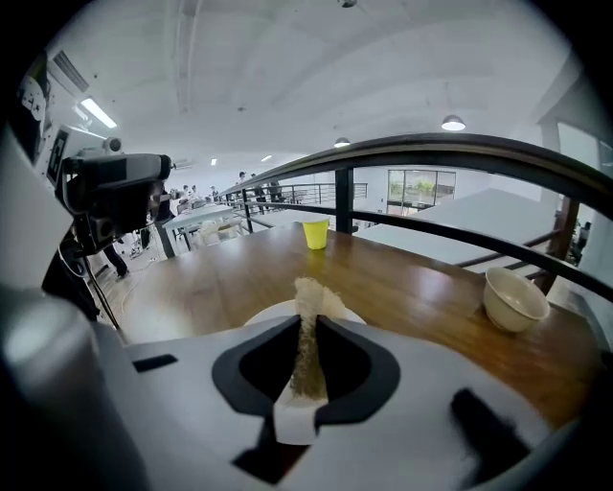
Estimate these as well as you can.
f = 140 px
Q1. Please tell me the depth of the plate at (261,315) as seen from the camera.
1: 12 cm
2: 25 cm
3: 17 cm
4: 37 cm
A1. 3

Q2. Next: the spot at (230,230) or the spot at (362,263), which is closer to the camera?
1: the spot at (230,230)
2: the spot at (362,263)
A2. 2

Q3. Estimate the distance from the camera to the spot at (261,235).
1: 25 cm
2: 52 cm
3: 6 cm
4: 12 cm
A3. 2

